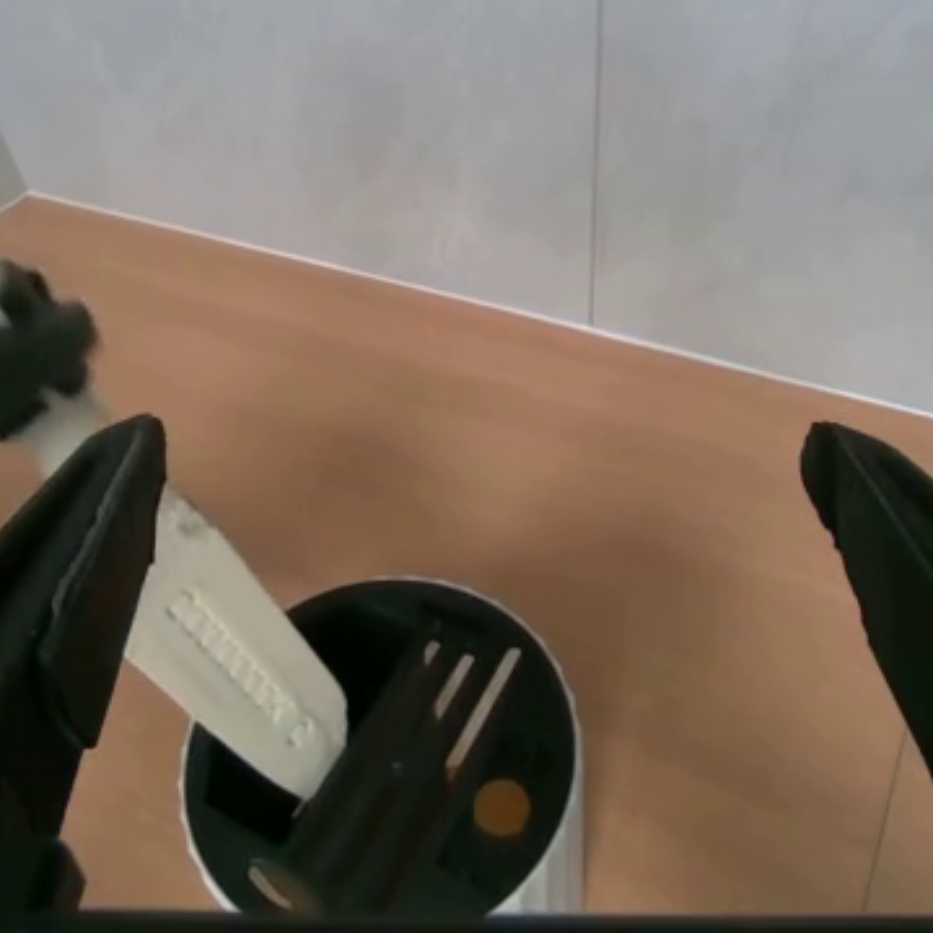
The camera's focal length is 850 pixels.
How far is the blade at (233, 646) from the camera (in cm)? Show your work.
Real size ≈ 4.3 cm
Opposite edges: (180, 700), (275, 605)
Size in pixels = √((275 - 180)² + (700 - 605)²) = 134 px
Depth = focal length × real size / size in pixels = 850 × 4.3 / 134 = 27.3 cm
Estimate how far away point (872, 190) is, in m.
0.578
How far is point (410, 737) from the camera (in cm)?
32.2
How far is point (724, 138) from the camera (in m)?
0.607
